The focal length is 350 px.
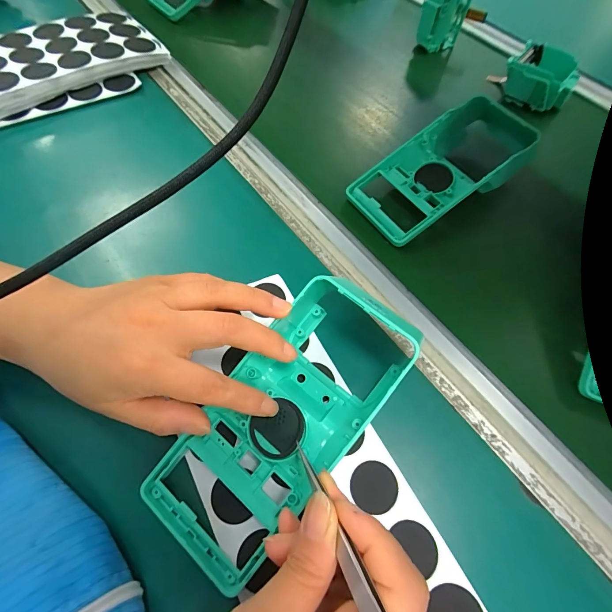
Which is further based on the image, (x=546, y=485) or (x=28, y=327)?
(x=546, y=485)

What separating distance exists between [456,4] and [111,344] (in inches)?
22.36

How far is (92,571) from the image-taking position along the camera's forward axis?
165 millimetres

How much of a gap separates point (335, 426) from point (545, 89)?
456mm

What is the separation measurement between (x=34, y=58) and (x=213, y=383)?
0.458 m

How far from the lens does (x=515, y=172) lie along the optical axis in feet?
1.125

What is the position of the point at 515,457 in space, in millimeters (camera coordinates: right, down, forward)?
(139, 101, 229)

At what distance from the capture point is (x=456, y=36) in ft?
1.598

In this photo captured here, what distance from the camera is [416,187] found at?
1.076ft

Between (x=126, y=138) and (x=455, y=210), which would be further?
(x=126, y=138)

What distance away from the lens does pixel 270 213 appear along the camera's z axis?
1.058 ft

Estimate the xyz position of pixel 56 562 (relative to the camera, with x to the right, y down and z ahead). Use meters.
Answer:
(-0.117, 0.120, 0.162)

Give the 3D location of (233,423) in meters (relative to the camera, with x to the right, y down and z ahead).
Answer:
(-0.046, 0.074, 0.217)

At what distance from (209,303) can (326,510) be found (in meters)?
0.118

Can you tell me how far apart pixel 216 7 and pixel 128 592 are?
70.9 cm

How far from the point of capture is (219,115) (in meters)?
0.387

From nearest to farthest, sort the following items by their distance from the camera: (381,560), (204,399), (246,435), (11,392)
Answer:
(381,560) → (204,399) → (246,435) → (11,392)

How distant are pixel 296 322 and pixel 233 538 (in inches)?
5.36

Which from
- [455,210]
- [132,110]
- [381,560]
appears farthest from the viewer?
[132,110]

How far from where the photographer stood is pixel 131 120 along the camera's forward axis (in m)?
0.388

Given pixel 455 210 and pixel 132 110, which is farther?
pixel 132 110

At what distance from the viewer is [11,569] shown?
15.5 centimetres

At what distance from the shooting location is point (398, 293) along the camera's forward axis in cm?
28.9
